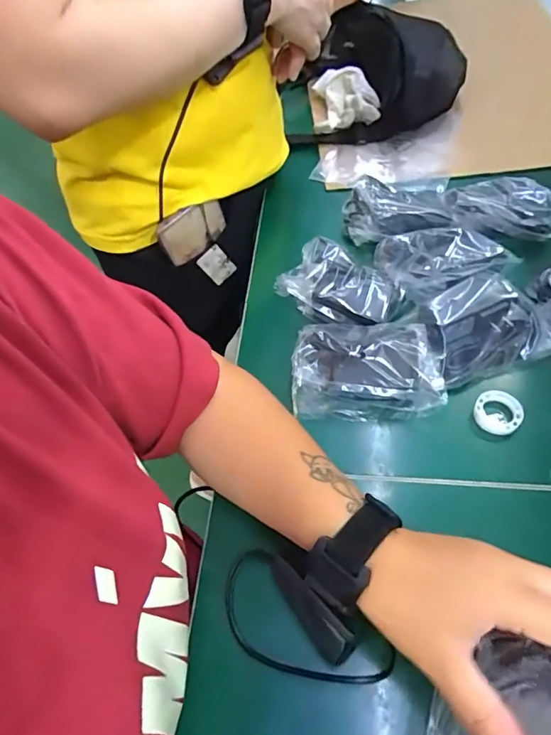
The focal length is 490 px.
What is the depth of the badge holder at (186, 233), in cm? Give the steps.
Opposite edges: (162, 248), (222, 213)
Real size ≈ 7.3 cm
Apparent size = √((222 − 162)² + (248 − 213)²) = 69 px
Distance from the camera = focal length × real size ÷ apparent size = 490 × 7.3 ÷ 69 = 51.8 cm
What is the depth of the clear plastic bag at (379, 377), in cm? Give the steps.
Opposite edges: (291, 373), (442, 370)
Real size ≈ 12.6 cm
Apparent size = √((442 − 291)² + (373 − 370)²) = 151 px
Distance from the camera = focal length × real size ÷ apparent size = 490 × 12.6 ÷ 151 = 40.9 cm
